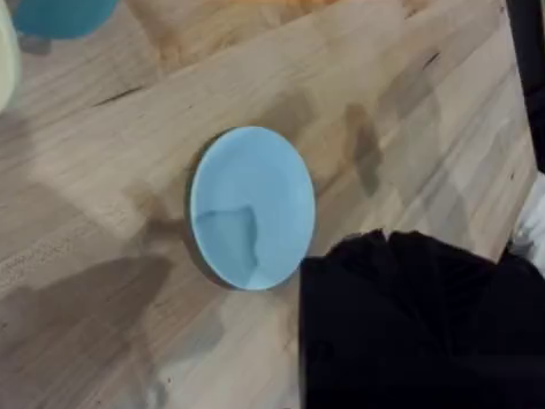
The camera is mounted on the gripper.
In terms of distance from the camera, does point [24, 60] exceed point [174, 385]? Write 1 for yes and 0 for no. 0
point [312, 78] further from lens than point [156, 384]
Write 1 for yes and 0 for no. 1
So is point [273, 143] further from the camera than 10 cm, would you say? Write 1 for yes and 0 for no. 1
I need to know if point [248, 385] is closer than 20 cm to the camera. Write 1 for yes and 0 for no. 0
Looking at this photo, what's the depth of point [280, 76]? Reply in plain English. Roughly 32.7 cm from the viewpoint.
